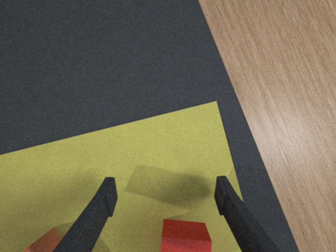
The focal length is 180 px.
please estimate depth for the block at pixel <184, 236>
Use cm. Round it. Maybe 13 centimeters.
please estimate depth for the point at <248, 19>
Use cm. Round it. Maybe 96 centimeters.
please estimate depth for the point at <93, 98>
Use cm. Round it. Maybe 17 centimeters.
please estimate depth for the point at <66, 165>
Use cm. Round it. Maybe 16 centimeters.
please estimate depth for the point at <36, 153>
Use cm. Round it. Maybe 16 centimeters.
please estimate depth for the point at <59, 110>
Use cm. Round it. Maybe 17 centimeters.
